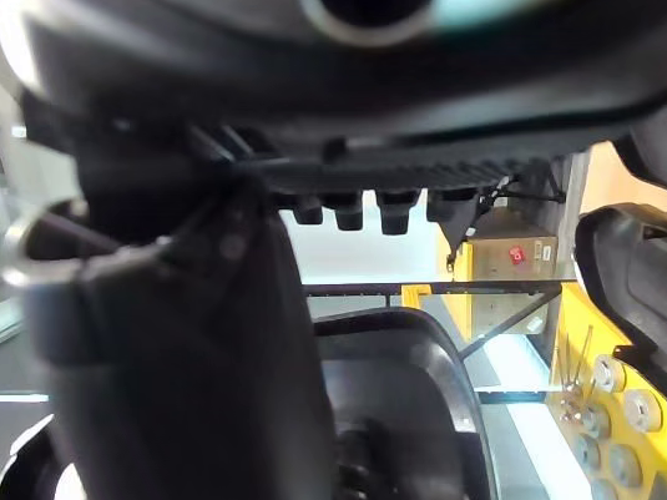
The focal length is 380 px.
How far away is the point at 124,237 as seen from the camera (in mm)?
55

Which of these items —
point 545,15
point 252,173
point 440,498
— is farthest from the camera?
point 440,498

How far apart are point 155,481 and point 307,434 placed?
27mm

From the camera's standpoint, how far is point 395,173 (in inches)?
2.67

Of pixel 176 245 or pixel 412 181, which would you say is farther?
pixel 412 181

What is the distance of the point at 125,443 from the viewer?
52mm

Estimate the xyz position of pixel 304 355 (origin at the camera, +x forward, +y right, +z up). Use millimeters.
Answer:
(73, -6, -21)

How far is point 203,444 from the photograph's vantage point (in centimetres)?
5.7

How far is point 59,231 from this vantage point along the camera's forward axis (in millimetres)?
53

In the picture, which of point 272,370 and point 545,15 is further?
point 272,370

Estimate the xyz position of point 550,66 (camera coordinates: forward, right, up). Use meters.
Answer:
(0.045, 0.026, 0.022)

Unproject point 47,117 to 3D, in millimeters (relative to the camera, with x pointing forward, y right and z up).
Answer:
(51, -39, 18)

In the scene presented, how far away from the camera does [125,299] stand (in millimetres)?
45

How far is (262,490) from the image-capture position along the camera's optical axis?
0.07 meters

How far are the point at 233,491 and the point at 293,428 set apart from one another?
1.3 cm

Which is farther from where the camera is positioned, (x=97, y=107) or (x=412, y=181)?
(x=412, y=181)

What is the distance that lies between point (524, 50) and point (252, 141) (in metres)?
0.04

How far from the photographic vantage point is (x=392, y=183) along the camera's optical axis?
0.241ft

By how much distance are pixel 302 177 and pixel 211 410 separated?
0.04 m

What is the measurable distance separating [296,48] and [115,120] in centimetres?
2.6

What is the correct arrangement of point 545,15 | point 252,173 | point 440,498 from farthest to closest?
1. point 440,498
2. point 252,173
3. point 545,15

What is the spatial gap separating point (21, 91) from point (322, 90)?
41 mm

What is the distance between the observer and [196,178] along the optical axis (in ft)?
0.18
